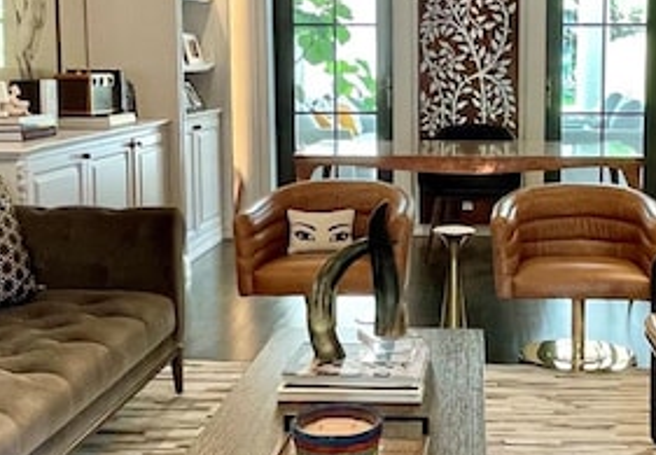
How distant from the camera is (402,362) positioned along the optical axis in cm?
249

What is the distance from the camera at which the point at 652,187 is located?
7529 millimetres

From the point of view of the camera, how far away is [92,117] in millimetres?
5279

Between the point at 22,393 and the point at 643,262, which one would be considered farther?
the point at 643,262

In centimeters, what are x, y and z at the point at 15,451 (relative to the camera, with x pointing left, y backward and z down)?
(70, -254, 50)

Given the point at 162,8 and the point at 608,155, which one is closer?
the point at 608,155

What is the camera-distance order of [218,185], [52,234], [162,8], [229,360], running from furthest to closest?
[218,185] > [162,8] > [229,360] > [52,234]

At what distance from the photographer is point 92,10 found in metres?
6.16

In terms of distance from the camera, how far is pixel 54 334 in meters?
3.21

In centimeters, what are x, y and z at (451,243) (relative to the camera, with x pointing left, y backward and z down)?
(-51, -438, 7)

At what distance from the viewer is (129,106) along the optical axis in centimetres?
601

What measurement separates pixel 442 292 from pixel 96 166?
1.88m

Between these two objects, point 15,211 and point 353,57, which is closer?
point 15,211

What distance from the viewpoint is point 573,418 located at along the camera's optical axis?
366 cm

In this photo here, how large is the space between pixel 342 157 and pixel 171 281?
1.44m

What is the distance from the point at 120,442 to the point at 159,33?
10.2 ft

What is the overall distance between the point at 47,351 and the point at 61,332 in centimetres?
21

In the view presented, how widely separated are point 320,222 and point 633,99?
12.3 ft

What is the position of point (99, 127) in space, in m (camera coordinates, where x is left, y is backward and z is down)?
(1.06, -5.21, -0.47)

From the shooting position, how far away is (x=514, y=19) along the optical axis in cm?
735

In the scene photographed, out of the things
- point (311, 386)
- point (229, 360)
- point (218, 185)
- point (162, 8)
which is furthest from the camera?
point (218, 185)

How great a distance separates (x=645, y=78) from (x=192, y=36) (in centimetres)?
312

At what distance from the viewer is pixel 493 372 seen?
14.0ft
